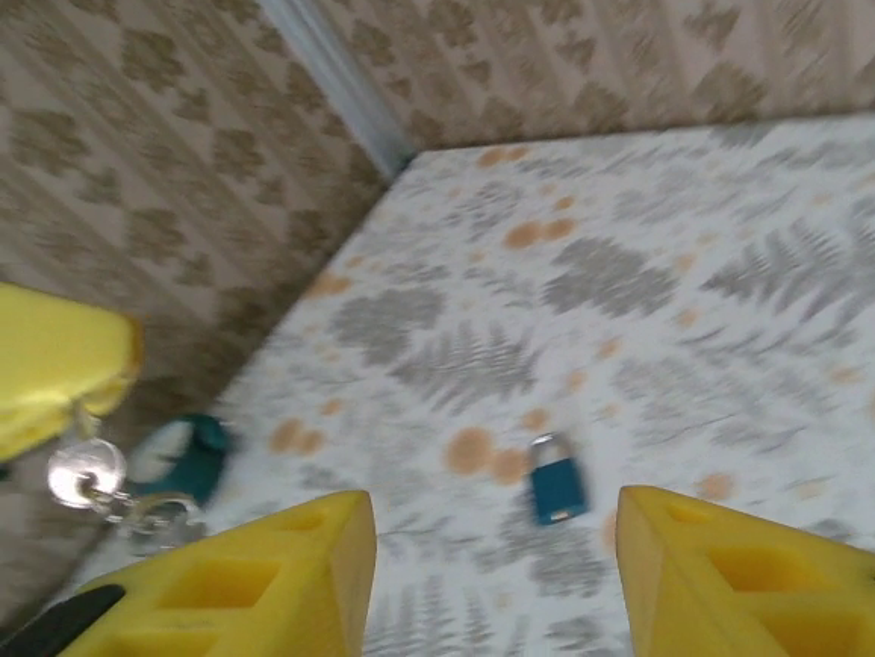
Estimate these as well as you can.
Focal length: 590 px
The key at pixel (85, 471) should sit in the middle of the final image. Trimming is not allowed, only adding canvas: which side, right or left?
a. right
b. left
b
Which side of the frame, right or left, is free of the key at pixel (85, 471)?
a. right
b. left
a
